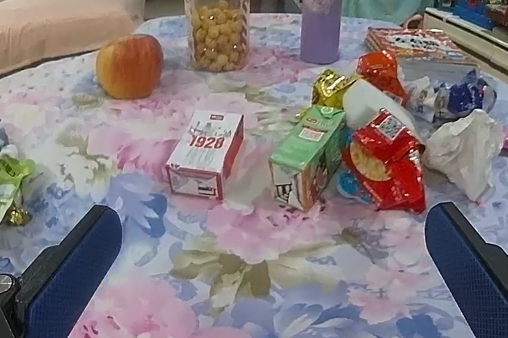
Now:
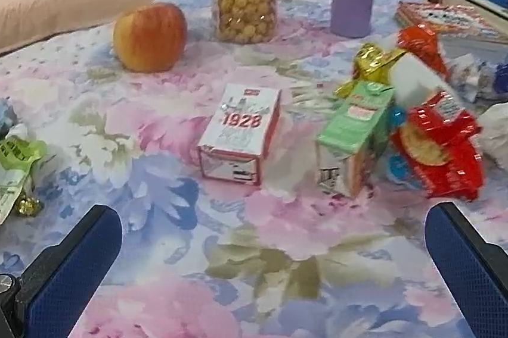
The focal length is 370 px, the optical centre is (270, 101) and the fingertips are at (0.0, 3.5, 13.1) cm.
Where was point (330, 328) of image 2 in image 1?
[276, 322]
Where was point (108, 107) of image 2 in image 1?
[90, 130]
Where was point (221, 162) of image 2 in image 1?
[187, 179]
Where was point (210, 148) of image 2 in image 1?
[176, 166]
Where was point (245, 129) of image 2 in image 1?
[209, 150]
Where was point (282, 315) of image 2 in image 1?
[234, 310]
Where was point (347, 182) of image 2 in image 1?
[299, 196]
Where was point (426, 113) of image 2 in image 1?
[369, 133]
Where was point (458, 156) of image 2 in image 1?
[399, 171]
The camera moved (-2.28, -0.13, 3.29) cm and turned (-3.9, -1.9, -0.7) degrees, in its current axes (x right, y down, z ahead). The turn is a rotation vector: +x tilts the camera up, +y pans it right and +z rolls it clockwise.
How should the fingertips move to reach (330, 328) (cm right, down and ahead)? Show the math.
In image 1: (276, 322)
Lens distortion: too large to triangulate
Depth by eye ≈ 16.5 cm
Right of the camera ≈ 3.1 cm
Down from the camera ≈ 11.9 cm
From the fingertips = (right, down, depth) - fingertips = (3.1, 11.9, 16.5) - (0.0, 3.5, 13.1) = (3.1, 8.4, 3.4) cm
Between the fingers? no
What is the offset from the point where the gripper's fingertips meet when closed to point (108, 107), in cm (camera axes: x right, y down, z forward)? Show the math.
In image 1: (90, 130)
Lens distortion: too large to triangulate
Depth by eye ≈ 33.8 cm
Right of the camera ≈ -15.9 cm
Down from the camera ≈ 0.5 cm
From the fingertips = (right, down, depth) - fingertips = (-15.9, 0.5, 33.8) - (0.0, 3.5, 13.1) = (-15.9, -3.0, 20.7) cm
Between the fingers? no
